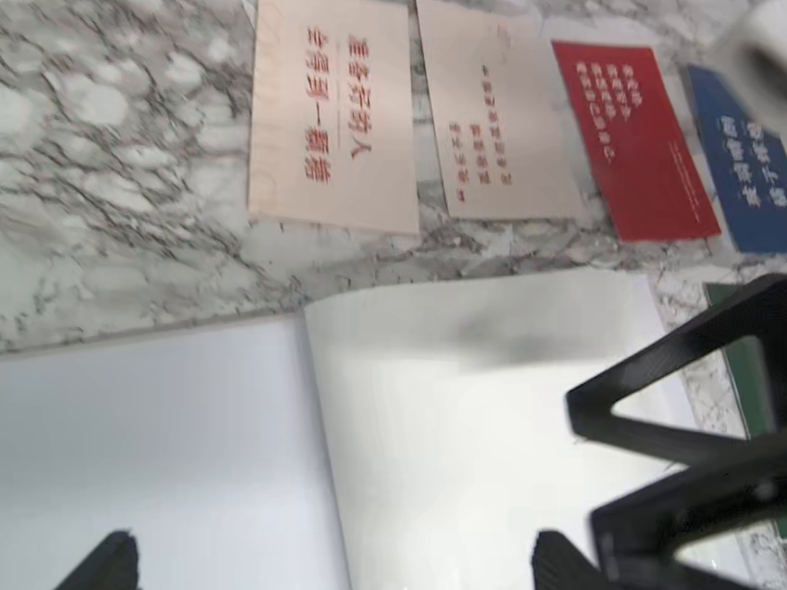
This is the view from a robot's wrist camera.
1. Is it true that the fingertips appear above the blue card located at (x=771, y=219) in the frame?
no
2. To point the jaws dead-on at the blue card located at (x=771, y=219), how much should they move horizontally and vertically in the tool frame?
12.2 in right, then 1.9 in down
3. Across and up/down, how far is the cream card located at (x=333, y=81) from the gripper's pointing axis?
0.2 in right, then 1.7 in up
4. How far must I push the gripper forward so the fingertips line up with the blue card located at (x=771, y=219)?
10.7 in
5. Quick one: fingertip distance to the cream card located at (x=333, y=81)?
9.3 in
